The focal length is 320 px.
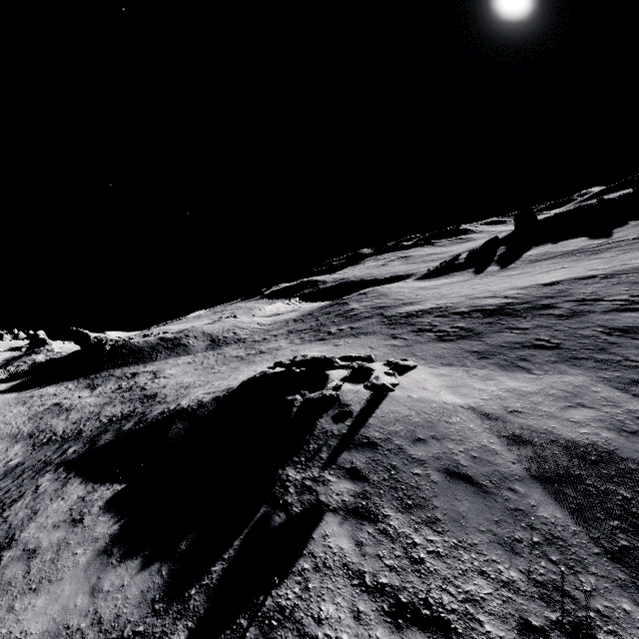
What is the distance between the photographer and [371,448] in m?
8.59

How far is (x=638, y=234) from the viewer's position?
2873 cm

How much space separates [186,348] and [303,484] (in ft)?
99.7

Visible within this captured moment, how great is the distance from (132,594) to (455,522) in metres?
6.36

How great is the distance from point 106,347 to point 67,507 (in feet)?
105

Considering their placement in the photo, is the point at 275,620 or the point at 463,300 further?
the point at 463,300

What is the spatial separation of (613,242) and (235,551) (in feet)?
125

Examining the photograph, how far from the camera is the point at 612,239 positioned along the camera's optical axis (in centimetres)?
3047

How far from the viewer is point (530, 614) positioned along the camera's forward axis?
4.80 metres

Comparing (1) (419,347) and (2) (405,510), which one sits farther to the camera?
(1) (419,347)

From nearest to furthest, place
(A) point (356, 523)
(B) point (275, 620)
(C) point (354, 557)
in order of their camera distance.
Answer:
(B) point (275, 620) → (C) point (354, 557) → (A) point (356, 523)

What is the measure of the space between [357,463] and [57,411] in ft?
85.0

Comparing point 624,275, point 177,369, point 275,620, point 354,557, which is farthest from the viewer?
point 177,369

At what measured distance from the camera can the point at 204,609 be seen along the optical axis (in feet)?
17.5

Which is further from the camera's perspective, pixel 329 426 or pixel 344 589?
pixel 329 426

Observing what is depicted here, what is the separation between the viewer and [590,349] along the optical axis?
11117 mm

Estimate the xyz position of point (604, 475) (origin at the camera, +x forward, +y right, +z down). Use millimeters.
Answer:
(6590, 5879, 3223)

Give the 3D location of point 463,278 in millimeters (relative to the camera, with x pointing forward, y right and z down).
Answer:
(33750, 15240, -4377)

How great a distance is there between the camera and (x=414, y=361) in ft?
45.7

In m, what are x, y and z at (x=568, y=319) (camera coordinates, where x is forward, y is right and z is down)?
(13.87, 10.81, -0.02)

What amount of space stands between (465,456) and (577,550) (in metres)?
2.53

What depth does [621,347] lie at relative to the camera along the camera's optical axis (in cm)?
1070

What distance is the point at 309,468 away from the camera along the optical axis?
8.27m
